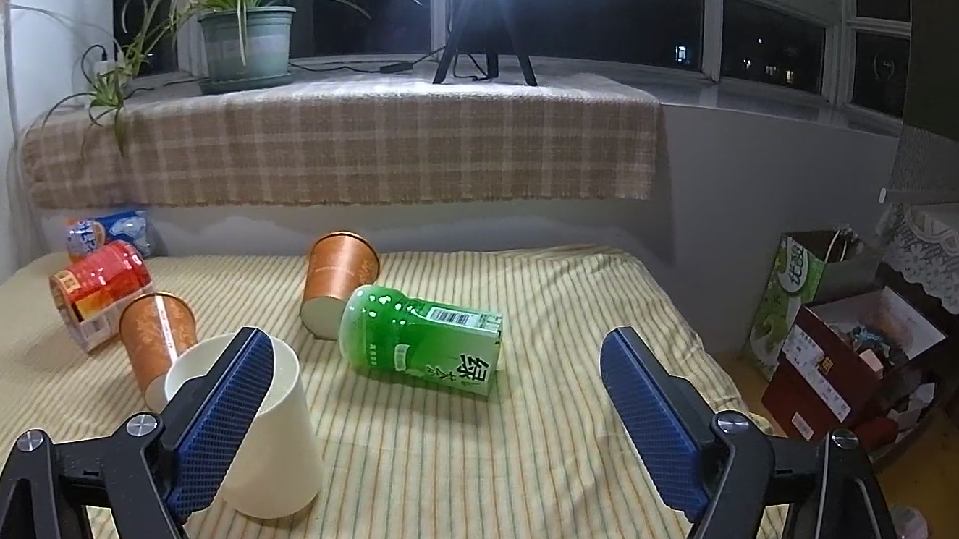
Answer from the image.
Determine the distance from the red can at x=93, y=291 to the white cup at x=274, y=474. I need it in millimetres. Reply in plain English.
A straight line from the red can at x=93, y=291 to the white cup at x=274, y=474 would be 258 mm long.

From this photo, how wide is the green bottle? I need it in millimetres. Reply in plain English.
Width-wise, the green bottle comes in at 56 mm.

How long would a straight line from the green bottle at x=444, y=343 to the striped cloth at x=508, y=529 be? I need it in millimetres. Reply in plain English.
Straight-line distance, the green bottle at x=444, y=343 to the striped cloth at x=508, y=529: 134 mm.

